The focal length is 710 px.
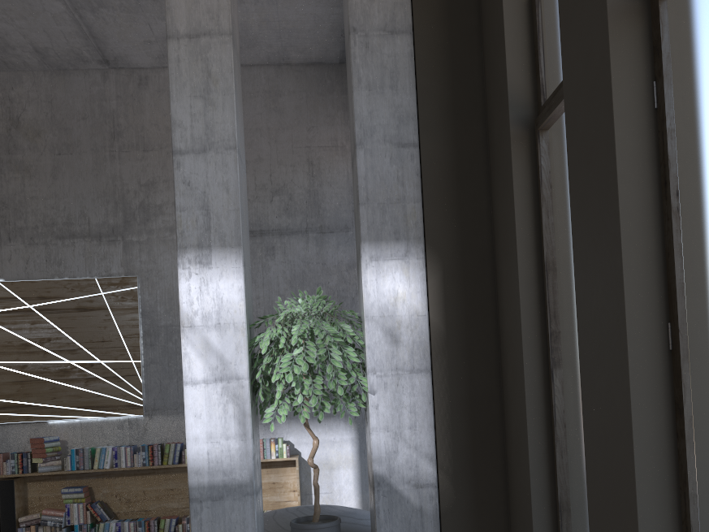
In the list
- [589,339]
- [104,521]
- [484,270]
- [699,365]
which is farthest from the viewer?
[104,521]

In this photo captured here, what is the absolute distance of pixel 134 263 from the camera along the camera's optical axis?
25.9ft

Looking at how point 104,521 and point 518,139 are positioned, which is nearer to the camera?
point 518,139

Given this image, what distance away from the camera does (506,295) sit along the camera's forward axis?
170 inches

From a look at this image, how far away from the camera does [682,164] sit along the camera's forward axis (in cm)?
265

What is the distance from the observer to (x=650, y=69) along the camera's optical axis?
2.81 metres

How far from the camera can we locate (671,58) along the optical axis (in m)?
2.75

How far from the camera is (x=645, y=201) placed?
2.73 m

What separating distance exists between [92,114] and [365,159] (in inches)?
183

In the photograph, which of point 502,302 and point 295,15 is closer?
point 502,302

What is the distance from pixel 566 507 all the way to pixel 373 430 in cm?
124

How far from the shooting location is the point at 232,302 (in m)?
4.47

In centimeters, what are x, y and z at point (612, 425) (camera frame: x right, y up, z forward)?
(103, -63, 276)

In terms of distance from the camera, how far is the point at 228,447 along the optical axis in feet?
14.2

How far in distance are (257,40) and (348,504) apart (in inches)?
196

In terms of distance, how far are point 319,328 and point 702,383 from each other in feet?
7.97

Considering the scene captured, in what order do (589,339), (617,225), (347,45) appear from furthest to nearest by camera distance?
(347,45) → (589,339) → (617,225)

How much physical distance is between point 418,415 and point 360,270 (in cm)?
102

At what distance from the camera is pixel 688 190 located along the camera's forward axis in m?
2.61

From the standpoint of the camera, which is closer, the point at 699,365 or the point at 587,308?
the point at 699,365

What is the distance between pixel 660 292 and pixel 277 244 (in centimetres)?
570

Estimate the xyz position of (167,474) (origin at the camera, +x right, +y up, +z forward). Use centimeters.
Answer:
(-203, -225, 751)

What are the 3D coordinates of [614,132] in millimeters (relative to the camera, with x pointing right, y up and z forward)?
(981, 496, 2769)
